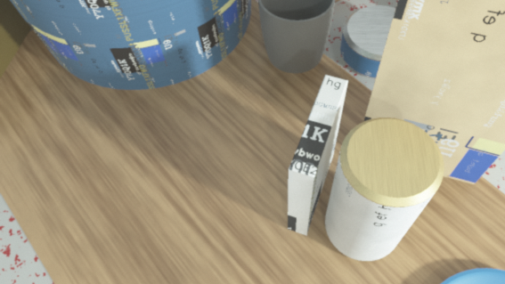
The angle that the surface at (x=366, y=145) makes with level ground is 0°.
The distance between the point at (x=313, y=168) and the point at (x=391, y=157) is 49 mm.
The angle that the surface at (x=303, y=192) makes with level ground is 90°.
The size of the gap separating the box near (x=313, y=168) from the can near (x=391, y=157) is 11 mm.
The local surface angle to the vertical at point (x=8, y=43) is 0°.
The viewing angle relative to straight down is 33°.
